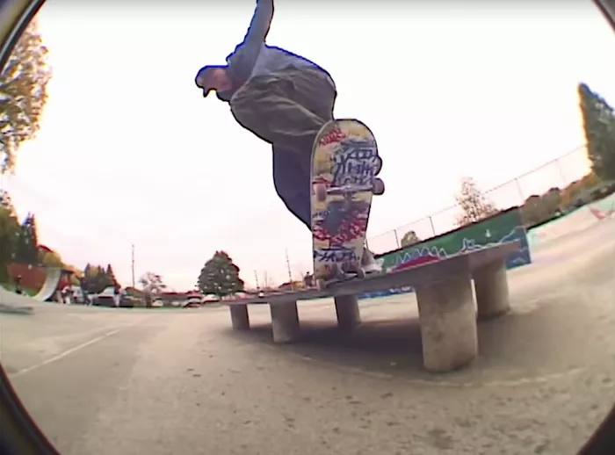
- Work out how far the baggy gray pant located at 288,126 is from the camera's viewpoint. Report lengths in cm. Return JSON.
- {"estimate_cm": 345.1}
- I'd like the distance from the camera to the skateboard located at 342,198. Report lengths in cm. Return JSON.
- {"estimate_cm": 339.3}
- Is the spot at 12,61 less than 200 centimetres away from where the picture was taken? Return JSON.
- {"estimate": false}
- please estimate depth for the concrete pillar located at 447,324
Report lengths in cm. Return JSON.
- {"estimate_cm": 327.7}
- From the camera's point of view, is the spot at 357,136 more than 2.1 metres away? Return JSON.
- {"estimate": true}
